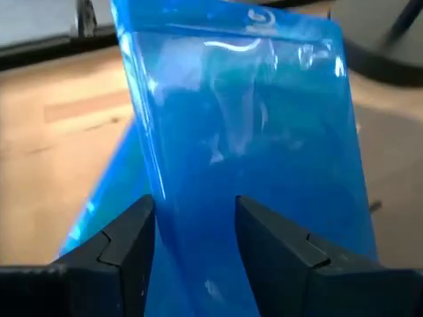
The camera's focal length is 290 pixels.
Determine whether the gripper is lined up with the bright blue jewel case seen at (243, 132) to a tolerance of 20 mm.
no
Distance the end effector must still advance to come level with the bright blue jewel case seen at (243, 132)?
3.0 cm
